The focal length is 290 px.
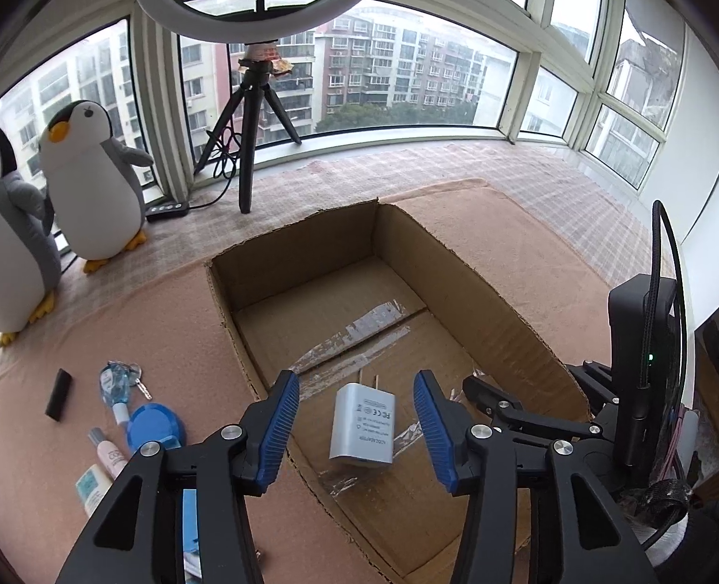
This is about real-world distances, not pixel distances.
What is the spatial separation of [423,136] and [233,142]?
0.41 m

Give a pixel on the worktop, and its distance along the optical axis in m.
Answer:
[151,318], 0.218 m

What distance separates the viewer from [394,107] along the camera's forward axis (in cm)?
50.9

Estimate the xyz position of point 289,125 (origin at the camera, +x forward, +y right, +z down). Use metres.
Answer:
(0.383, -0.107, -0.258)

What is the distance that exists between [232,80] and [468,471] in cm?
49.0

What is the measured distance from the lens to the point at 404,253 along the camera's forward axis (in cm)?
25.4

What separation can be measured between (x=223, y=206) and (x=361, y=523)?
372 millimetres

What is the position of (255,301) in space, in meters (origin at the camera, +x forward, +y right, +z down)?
(0.232, -0.088, 0.007)

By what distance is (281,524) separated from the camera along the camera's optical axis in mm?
132

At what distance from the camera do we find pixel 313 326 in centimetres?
22.5

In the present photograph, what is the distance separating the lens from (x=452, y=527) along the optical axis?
0.13 meters

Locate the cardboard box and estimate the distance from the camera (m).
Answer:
(487, 311), 0.200 m

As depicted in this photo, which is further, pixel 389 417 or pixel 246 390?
pixel 246 390

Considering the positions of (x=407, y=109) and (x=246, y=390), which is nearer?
(x=246, y=390)

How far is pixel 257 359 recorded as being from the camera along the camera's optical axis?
7.91 inches

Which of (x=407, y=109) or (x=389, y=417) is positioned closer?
(x=389, y=417)

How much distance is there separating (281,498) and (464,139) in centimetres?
77.5

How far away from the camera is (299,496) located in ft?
0.48

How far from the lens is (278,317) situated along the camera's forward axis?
227mm
